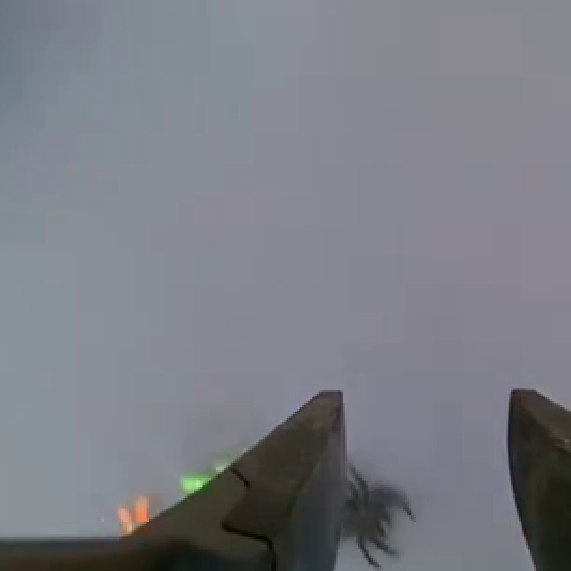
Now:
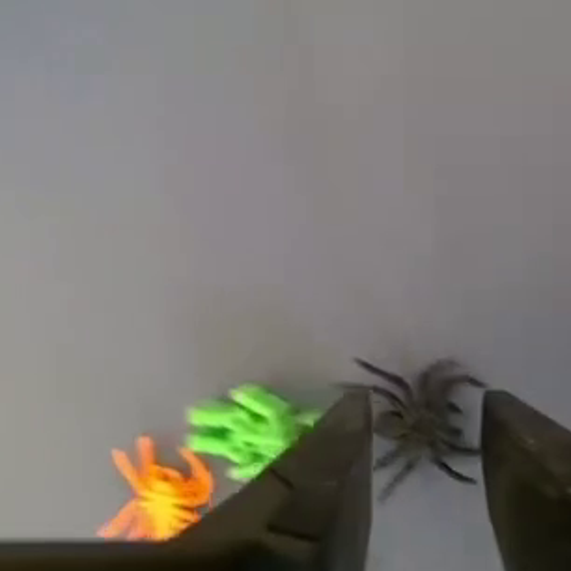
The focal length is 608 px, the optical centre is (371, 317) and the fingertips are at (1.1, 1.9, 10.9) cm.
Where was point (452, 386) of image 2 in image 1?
[390, 506]
